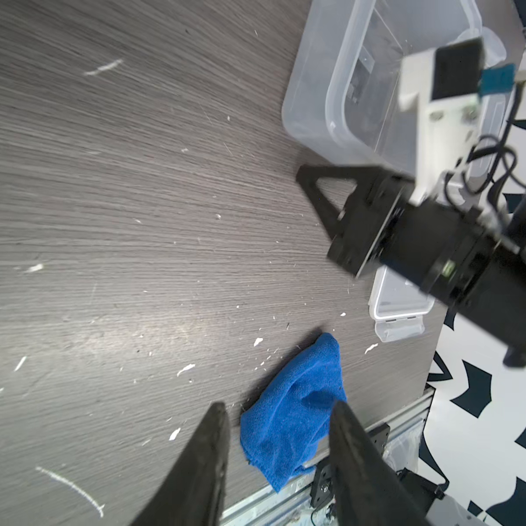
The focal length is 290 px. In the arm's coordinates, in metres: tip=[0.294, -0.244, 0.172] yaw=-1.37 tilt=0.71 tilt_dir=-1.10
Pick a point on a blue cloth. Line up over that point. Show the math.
Blue cloth: at (285, 424)
Where the gripper would land: (133, 280)
Offset right in the image ~ 0.127 m
Offset up in the image ~ -0.183 m
Image right, in the arm's axes = (cos(yaw), sin(yaw)) = (cos(-1.37), sin(-1.37)) = (0.199, -0.980)
Image up, in the arm's axes = (-sin(yaw), cos(yaw)) = (0.980, 0.199)
Move = offset right * image right + offset up * image up = 0.127 * (0.199, -0.980) + (-0.183) * (0.980, 0.199) = (-0.154, -0.161) m
New position = tip + move = (0.294, -0.244) + (-0.154, -0.161) = (0.140, -0.405) m
Distance to move = sqrt((-0.154)**2 + (-0.161)**2) = 0.223 m
Lined up to begin with (within 0.02 m)? 0.223 >= 0.02, so no
